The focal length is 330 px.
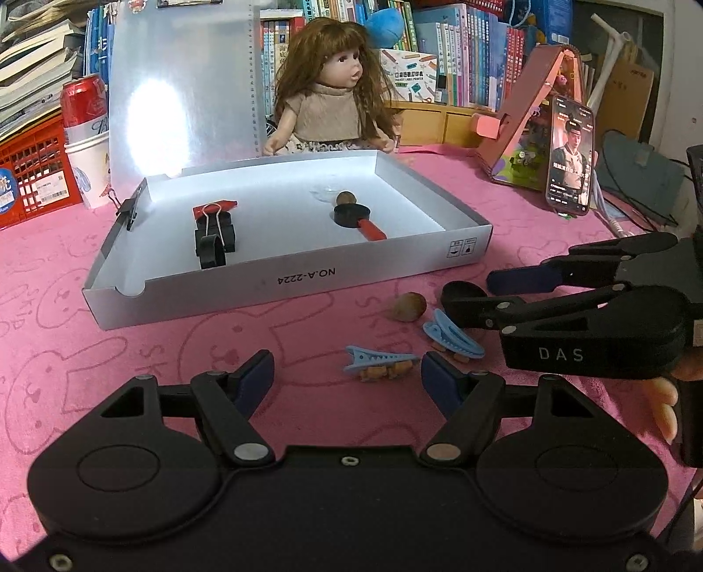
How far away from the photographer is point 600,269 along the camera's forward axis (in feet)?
0.51

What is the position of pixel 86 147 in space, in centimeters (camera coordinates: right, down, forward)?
(-33.3, -16.4, 29.0)

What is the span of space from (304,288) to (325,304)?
0.02 meters

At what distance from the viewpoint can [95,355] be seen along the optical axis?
0.16 meters

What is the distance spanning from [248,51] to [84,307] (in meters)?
0.40

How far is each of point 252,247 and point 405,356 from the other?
0.16 meters

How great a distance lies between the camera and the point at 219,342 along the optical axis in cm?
17.9

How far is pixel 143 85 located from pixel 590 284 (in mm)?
528

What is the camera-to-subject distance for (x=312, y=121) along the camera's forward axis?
0.42 metres

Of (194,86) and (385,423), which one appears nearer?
(385,423)

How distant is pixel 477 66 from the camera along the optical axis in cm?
54.8

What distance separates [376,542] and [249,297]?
0.18 metres

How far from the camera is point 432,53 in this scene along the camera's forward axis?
1.651 ft

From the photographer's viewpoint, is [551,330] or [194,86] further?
[194,86]

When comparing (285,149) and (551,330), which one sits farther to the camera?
(285,149)

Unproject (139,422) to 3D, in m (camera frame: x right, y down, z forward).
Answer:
(-0.050, 0.034, 0.061)

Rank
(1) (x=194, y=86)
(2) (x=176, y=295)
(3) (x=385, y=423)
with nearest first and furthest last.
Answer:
(3) (x=385, y=423)
(2) (x=176, y=295)
(1) (x=194, y=86)

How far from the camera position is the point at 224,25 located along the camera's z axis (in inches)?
13.60

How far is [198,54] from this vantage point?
344mm

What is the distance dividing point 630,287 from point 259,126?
1.447 feet

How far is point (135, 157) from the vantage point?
33.9 centimetres

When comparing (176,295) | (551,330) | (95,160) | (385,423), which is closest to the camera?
(551,330)

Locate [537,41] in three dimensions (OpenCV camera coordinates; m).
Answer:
(0.434, -0.545, 0.517)
